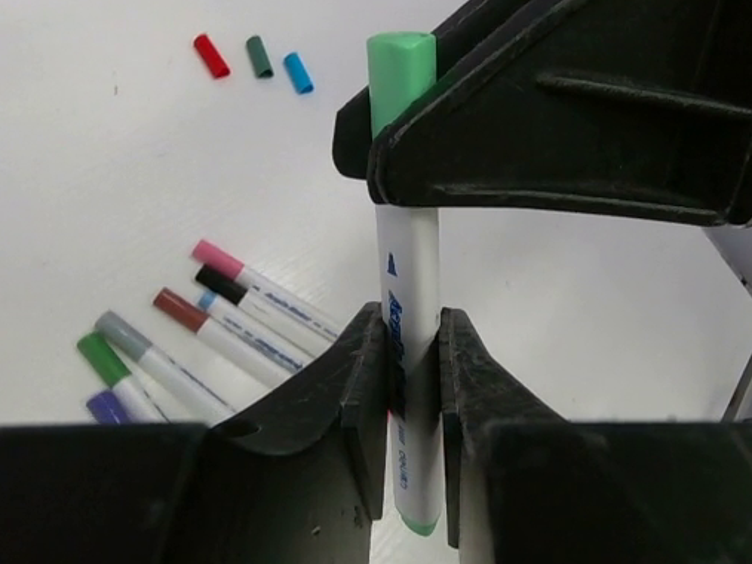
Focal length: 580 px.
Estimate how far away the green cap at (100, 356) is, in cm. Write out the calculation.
Real size ≈ 3.0 cm
Edge pixels: (84, 335), (119, 380)
Size in pixels = √((119 − 84)² + (380 − 335)²) = 57 px
Distance from the camera = focal length × real size ÷ size in pixels = 580 × 3.0 ÷ 57 = 30.5 cm
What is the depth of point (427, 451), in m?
0.132
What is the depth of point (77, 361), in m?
0.301
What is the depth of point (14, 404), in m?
0.281
